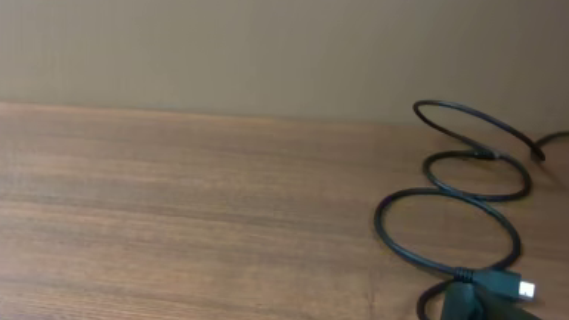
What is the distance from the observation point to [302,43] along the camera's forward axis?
0.590m

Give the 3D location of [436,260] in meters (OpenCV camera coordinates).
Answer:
(0.120, 0.080, 0.411)

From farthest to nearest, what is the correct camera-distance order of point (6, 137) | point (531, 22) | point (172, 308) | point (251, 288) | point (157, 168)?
1. point (531, 22)
2. point (6, 137)
3. point (157, 168)
4. point (251, 288)
5. point (172, 308)

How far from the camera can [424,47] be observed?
592 millimetres

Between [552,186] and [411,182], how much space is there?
14.3cm

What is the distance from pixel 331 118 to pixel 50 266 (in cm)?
39.4

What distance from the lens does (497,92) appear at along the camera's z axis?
618 mm

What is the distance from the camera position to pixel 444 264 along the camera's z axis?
39.7 cm

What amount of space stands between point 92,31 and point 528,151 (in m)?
0.550

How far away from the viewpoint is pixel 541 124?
2.093 feet

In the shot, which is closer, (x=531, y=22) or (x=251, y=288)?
(x=251, y=288)

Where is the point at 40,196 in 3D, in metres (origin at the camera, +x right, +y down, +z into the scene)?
(-0.233, 0.036, 0.435)

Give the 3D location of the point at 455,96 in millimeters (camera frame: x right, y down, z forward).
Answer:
(209, -80, 622)

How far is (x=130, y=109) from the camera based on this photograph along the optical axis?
0.626m

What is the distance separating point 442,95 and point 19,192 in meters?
0.499

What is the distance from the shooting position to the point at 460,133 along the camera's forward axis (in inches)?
24.77

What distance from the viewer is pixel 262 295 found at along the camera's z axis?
1.171 feet

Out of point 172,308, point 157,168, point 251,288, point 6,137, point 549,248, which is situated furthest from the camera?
point 6,137

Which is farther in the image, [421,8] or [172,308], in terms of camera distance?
[421,8]

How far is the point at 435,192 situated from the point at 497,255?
0.096 metres

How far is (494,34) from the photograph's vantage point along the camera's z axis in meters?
0.584

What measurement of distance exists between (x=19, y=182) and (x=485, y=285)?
424 millimetres

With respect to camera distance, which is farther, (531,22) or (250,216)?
(531,22)
